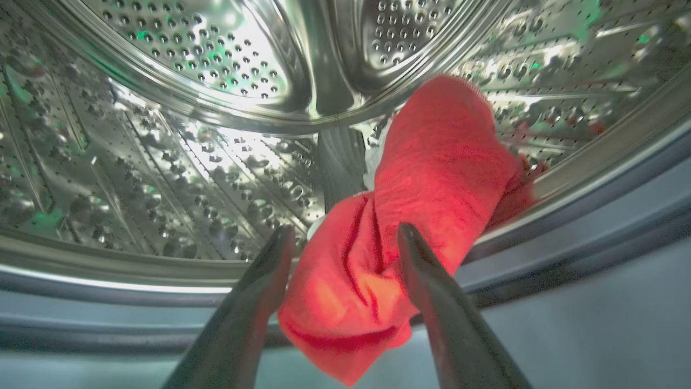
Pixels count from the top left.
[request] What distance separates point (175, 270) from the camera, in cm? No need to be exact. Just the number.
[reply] 17
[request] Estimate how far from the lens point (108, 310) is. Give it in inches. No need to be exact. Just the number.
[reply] 6
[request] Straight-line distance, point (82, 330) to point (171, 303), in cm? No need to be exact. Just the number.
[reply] 4
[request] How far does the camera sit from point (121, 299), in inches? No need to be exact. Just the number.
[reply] 6
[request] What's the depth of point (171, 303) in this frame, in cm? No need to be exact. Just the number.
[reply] 15
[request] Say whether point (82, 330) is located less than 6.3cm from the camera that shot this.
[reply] Nope.
